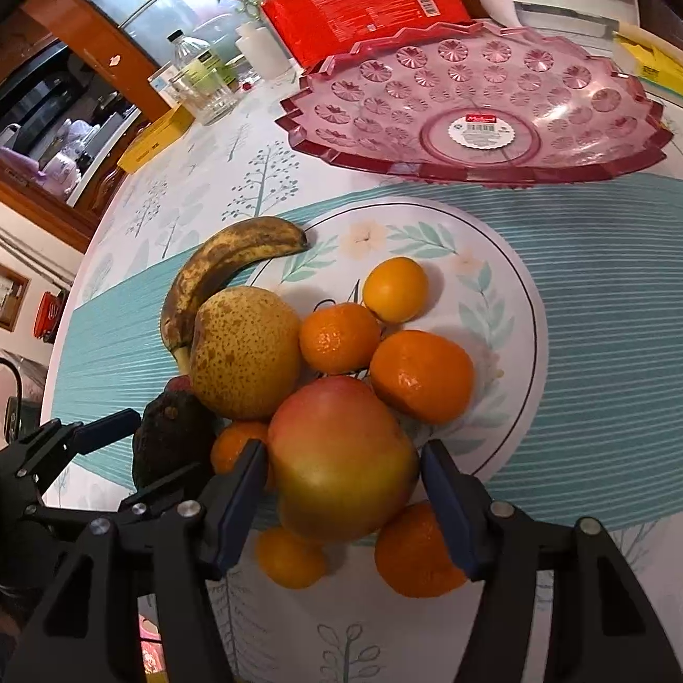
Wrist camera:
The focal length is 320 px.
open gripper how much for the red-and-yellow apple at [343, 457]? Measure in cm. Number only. 5.0
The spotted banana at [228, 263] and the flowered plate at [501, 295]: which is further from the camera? spotted banana
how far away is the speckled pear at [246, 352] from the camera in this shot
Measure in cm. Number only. 14.0
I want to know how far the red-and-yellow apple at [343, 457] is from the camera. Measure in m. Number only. 0.095
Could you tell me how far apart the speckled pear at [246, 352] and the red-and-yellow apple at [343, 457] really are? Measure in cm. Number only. 7.1
